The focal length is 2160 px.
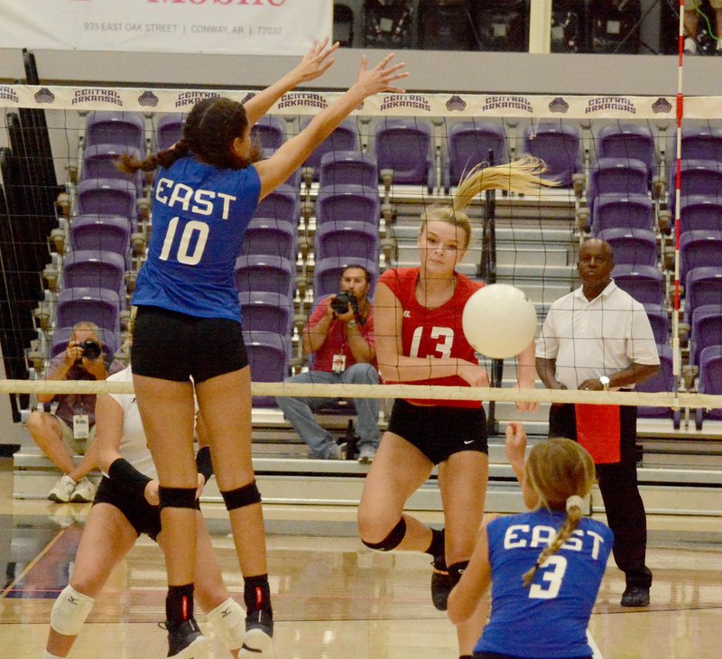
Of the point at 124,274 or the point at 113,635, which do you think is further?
the point at 124,274

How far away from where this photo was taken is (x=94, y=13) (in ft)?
62.6

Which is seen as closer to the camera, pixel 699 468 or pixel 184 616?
pixel 184 616

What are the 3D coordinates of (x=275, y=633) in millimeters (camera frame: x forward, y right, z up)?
(9953, -393, -1398)

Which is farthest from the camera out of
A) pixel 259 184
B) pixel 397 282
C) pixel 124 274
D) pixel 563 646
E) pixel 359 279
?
pixel 124 274

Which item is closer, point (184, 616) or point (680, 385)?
point (184, 616)

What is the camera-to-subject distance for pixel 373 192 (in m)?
18.4

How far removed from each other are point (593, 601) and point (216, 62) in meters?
14.9

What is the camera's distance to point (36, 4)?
746 inches

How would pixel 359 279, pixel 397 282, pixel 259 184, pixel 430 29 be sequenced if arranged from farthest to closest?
1. pixel 430 29
2. pixel 359 279
3. pixel 397 282
4. pixel 259 184

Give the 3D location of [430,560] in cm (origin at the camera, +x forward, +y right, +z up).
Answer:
(1276, 41, -136)

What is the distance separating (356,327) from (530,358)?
678 centimetres

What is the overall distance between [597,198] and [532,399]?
9.42m

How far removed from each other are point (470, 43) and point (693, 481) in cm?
827

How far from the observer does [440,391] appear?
879cm

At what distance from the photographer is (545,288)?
18.3m

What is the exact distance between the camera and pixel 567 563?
599cm

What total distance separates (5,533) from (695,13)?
10.5 meters

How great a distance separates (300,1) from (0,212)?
3217 mm

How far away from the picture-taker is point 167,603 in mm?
7328

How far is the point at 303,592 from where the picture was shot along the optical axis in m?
11.3

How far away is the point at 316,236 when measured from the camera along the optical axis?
1817 centimetres

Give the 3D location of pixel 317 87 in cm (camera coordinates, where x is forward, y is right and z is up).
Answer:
(2041, -41, 229)
